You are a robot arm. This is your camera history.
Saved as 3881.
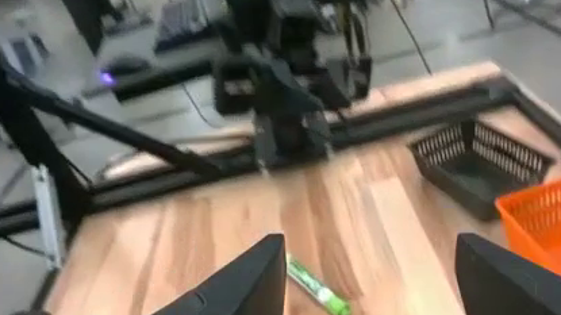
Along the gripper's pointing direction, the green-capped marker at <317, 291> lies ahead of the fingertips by 30cm.
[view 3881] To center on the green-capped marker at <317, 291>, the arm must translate left.
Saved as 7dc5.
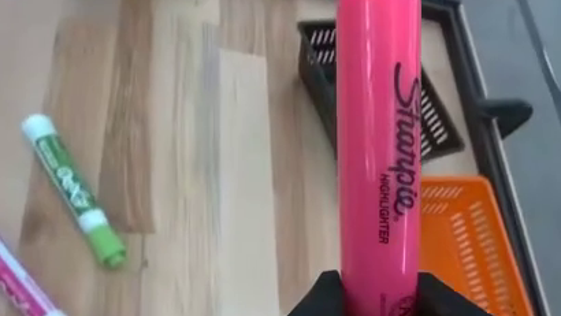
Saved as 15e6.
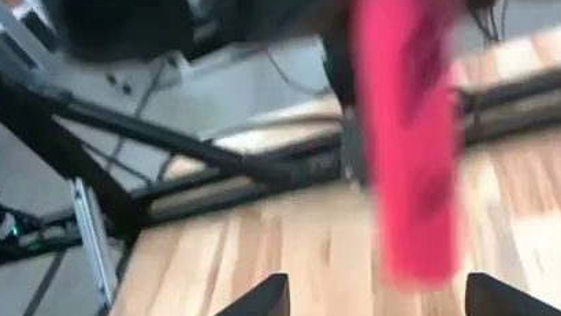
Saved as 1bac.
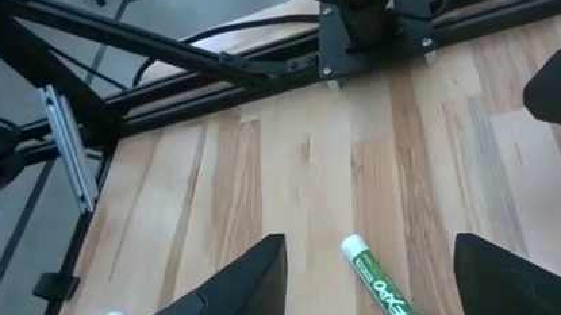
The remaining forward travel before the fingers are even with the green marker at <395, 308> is 16cm.
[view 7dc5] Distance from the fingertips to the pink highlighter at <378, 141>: 4cm.
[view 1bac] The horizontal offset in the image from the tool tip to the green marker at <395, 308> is 4cm right.
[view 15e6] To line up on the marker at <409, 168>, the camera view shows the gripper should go up.
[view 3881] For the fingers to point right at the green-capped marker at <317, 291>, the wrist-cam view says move down.
